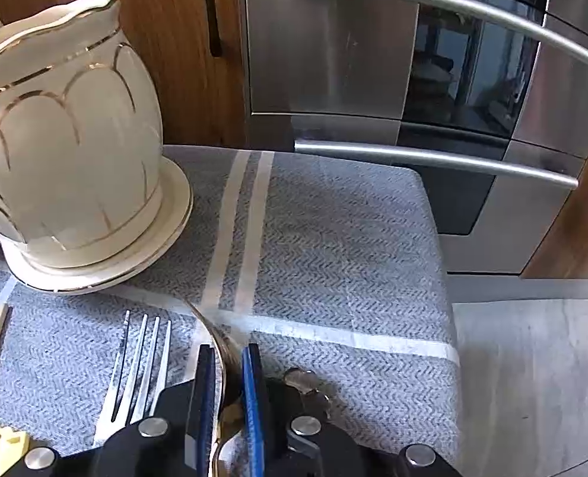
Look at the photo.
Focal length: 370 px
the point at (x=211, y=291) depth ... 0.156 meters
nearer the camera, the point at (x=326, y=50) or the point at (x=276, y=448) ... the point at (x=276, y=448)
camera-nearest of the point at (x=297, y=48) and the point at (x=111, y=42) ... the point at (x=111, y=42)
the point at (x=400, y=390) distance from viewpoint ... 0.129 meters
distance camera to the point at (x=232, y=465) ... 0.104 meters
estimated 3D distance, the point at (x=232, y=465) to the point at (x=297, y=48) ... 0.412 meters
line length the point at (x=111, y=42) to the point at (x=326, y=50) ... 0.345 meters
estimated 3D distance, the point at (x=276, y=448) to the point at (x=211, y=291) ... 0.093 meters
